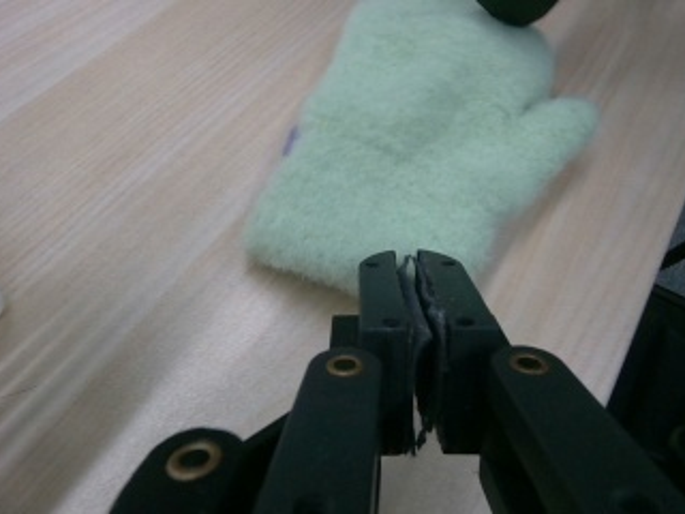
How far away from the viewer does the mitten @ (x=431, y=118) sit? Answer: 0.12 meters
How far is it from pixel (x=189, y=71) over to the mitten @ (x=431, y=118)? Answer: 0.09 meters
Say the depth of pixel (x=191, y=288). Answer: 0.13 meters
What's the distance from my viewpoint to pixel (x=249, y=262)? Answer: 0.13 meters
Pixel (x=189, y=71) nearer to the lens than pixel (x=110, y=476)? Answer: no
